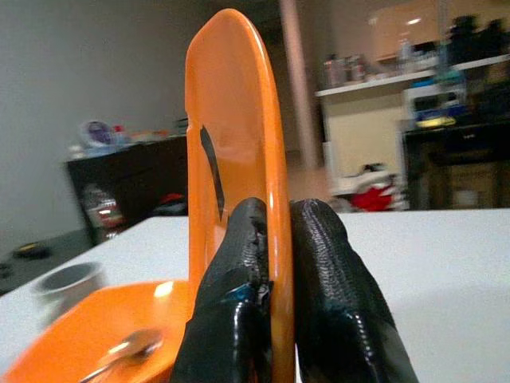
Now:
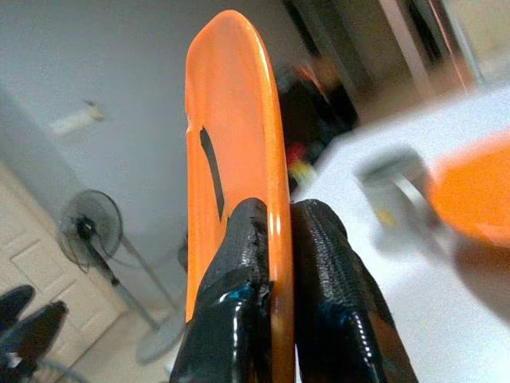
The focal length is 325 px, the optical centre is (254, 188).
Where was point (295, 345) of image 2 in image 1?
on the gripper
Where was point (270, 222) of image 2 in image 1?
moved
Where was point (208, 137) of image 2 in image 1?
moved
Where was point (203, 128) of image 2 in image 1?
moved
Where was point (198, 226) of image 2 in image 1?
moved
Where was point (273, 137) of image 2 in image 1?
moved
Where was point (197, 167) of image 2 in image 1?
moved
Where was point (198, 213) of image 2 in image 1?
moved
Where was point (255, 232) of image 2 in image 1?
on the gripper
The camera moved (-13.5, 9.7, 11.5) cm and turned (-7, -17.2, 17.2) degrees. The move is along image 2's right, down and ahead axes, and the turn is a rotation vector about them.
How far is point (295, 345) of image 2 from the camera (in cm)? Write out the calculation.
In image 1: it moves with the camera, so can't triangulate
Depth by eye: about 6.4 cm
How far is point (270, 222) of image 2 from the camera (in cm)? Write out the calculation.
In image 1: it moved, so can't triangulate
Depth by eye: about 7.0 cm
